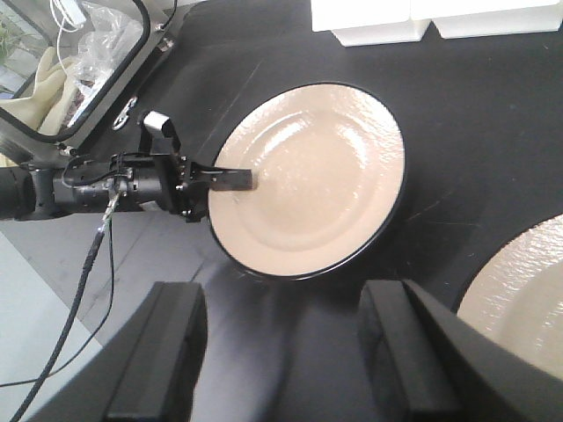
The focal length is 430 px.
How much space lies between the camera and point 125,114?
988 millimetres

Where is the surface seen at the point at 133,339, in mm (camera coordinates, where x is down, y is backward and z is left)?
(30, -92, 31)

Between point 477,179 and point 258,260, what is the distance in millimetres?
225

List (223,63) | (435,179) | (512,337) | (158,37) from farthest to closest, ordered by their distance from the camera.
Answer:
1. (158,37)
2. (223,63)
3. (435,179)
4. (512,337)

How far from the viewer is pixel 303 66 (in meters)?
0.709

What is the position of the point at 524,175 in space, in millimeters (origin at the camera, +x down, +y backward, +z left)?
(-21, -400, -221)

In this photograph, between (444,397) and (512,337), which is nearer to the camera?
(444,397)

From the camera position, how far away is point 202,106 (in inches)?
32.17

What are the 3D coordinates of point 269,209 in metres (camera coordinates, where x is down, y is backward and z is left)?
(0.012, -0.442, 0.012)

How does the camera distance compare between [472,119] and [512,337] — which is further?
[472,119]

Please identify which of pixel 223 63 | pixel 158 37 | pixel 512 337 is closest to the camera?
pixel 512 337

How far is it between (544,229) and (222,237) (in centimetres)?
27.1

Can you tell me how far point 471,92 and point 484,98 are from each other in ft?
0.066

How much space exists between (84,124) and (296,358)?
721 millimetres

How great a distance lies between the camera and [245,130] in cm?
48.6

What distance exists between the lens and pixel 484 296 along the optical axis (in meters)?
0.314

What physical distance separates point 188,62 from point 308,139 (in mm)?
608

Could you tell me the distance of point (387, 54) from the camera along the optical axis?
2.002 ft

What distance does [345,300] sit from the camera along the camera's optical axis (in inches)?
16.82

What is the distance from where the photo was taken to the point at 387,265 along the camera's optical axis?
423 millimetres

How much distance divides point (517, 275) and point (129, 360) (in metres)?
0.302

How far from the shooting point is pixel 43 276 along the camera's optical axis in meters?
0.773
